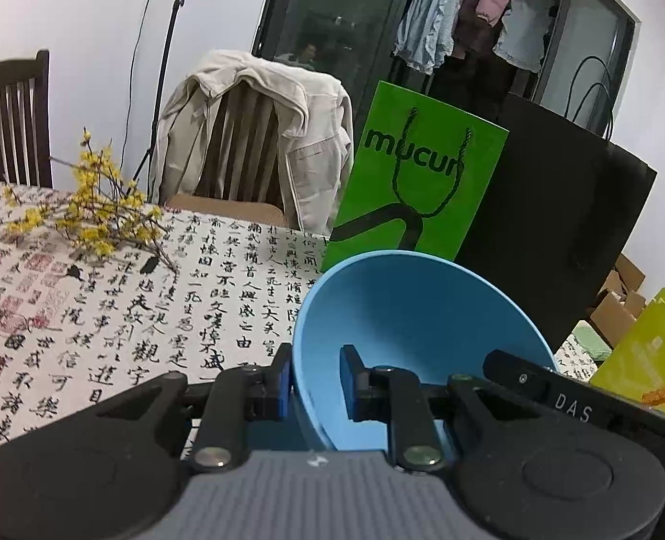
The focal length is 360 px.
Prompt: For the blue bowl near [423, 324] and the beige jacket near [315, 149], which is farther from the camera?
A: the blue bowl
B: the beige jacket
Response: B

Prompt: For point [279, 286] and the calligraphy tablecloth near [131, 329], which is farther from the camera?
A: point [279, 286]
B: the calligraphy tablecloth near [131, 329]
Response: A

Prompt: For point [355, 25] and point [78, 50], which is farther from the camera?
A: point [355, 25]
B: point [78, 50]
Response: A

Prompt: For point [407, 308] and point [62, 54], which is farther from the camera?
A: point [407, 308]
B: point [62, 54]
Response: B

